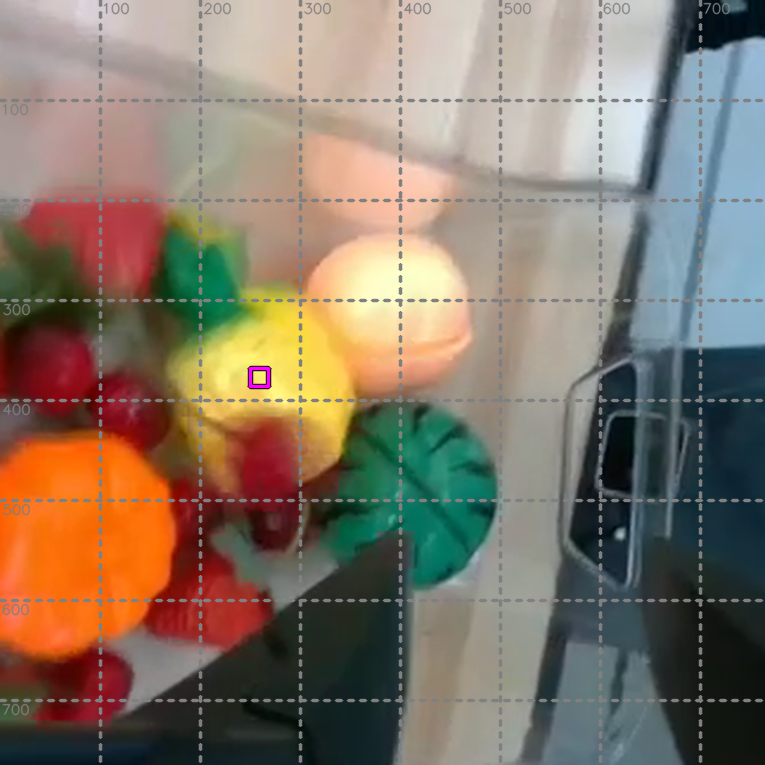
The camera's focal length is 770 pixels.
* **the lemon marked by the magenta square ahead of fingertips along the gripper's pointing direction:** 10 cm
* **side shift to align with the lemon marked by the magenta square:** left by 6 cm
